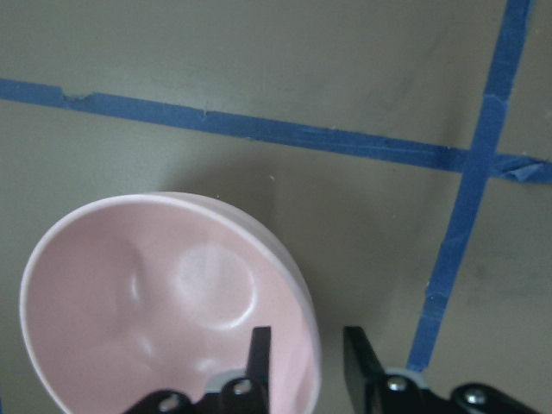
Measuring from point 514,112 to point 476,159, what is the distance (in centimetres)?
2.2

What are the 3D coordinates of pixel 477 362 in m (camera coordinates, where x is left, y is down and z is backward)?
(-0.092, 0.075, -0.187)

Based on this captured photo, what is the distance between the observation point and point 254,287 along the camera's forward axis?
190mm

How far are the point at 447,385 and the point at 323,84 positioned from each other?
0.15 meters

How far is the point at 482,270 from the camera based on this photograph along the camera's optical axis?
6.88 inches

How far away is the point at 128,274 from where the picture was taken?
191mm

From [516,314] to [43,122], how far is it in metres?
0.24

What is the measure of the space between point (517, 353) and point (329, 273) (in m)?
0.09

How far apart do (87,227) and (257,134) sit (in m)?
0.08

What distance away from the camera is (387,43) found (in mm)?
156

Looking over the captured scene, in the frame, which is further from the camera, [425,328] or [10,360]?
[10,360]

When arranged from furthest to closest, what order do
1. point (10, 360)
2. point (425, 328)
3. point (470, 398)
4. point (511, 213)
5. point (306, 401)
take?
point (10, 360)
point (425, 328)
point (511, 213)
point (306, 401)
point (470, 398)

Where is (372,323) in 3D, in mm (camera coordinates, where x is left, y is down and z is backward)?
(-44, 57, -191)

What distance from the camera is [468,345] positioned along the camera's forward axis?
186 millimetres

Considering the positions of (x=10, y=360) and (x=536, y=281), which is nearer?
(x=536, y=281)

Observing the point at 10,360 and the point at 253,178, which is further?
the point at 10,360

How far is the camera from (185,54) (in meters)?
0.17

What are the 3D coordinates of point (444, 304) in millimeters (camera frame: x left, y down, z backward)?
(-75, 46, -182)

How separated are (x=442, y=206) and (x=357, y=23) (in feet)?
0.27

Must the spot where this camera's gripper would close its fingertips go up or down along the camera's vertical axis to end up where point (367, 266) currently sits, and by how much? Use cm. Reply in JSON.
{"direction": "up", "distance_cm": 3.1}

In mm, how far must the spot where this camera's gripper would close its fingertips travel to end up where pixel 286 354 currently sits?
15

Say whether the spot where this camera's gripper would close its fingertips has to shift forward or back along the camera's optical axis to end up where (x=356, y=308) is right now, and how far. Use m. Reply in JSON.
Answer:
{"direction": "forward", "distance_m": 0.031}

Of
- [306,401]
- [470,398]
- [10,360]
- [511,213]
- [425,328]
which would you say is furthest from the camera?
[10,360]

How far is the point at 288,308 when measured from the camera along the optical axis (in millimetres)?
180

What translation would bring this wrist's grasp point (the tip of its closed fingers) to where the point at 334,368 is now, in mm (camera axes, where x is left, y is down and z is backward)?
(-16, 23, -43)

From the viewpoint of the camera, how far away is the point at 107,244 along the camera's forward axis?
0.18m

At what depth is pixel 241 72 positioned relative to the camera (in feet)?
0.56
